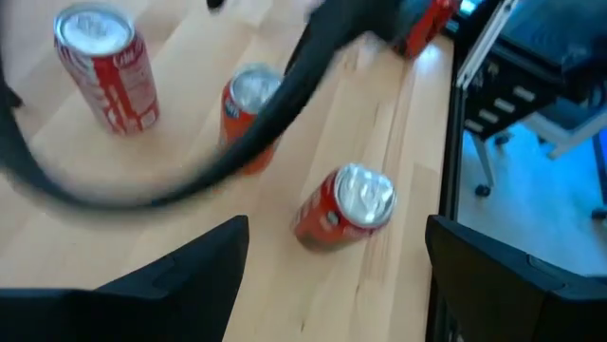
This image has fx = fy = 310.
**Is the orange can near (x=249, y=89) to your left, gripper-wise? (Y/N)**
Y

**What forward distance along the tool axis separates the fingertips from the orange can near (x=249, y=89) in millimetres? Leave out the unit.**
162

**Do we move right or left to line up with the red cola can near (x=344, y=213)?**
right

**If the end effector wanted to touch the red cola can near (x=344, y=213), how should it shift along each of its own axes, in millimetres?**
right: 20, down: 58, forward: 124

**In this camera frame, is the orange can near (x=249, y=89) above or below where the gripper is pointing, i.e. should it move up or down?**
up

